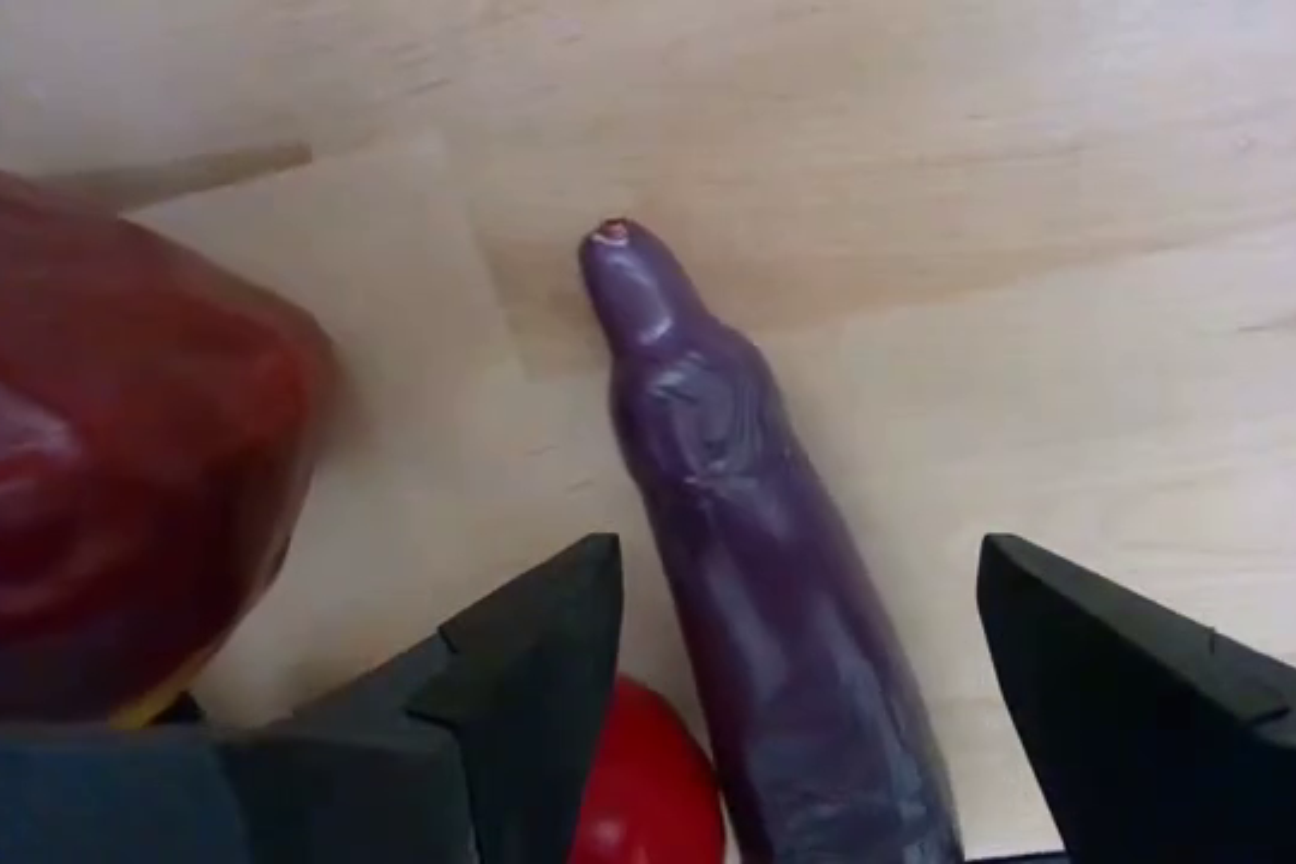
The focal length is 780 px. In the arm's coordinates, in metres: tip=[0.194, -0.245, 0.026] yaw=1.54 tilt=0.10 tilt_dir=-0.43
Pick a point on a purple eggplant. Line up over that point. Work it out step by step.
Purple eggplant: at (747, 553)
Spot straight below the gripper: (808, 540)
Offset right in the picture: about -0.009 m
Offset up in the picture: about 0.000 m
Picture right, in the arm's axes = (cos(yaw), sin(yaw)) = (cos(1.54), sin(1.54)) = (0.031, 1.000)
Picture up, in the arm's axes = (-sin(yaw), cos(yaw)) = (-1.000, 0.031)
Move = offset right * picture right + offset up * picture up = -0.009 * (0.031, 1.000) + 0.000 * (-1.000, 0.031) = (0.000, -0.009) m
Goal = tip + move = (0.194, -0.245) + (0.000, -0.009) = (0.194, -0.254) m
Length of the move = sqrt(0.000^2 + (-0.009)^2) = 0.009 m
Already lined up (within 0.02 m)? 0.009 < 0.02, so yes
